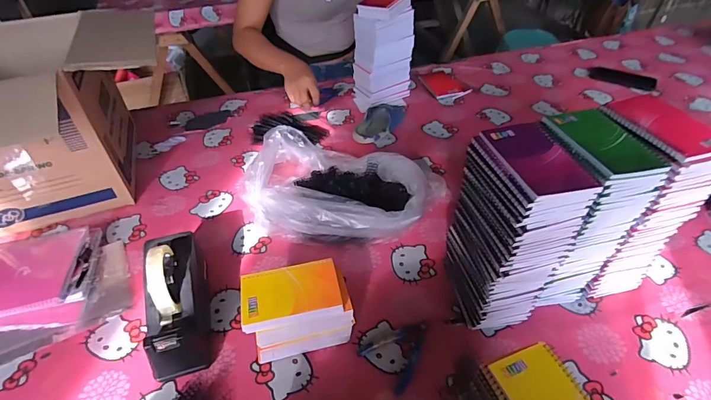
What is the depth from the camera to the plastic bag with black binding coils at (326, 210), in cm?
77.8
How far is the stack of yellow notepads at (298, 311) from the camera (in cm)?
57.3
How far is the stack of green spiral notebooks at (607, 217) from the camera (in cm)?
57.7
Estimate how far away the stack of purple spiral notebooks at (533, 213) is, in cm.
55.9
